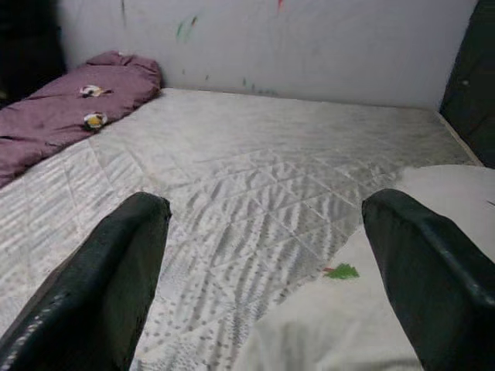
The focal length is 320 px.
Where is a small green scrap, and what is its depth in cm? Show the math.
Location: (344, 272)
Edge pixels: (329, 271), (356, 271)
Size in the image = 356 − 329 = 27 px
True size ≈ 3.6 cm
Depth = focal length × true size / size in the image = 320 × 3.6 / 27 = 42.7 cm
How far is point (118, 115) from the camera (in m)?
1.12
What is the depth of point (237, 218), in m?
0.67
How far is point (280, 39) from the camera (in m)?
1.25
